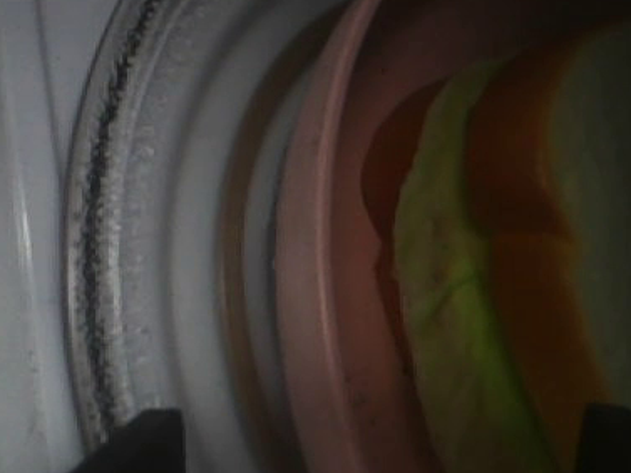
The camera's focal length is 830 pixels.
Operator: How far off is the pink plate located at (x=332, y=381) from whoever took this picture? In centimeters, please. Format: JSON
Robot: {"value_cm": 15.1}
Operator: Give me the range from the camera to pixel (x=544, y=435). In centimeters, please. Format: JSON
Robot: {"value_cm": 18.4}
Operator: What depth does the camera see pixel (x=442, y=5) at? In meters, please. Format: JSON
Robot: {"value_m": 0.224}
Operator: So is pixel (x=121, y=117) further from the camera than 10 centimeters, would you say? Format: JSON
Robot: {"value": true}
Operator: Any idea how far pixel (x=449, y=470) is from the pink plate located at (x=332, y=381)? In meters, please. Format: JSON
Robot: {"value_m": 0.044}
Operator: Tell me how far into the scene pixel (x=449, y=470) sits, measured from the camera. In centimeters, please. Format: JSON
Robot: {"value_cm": 17.7}
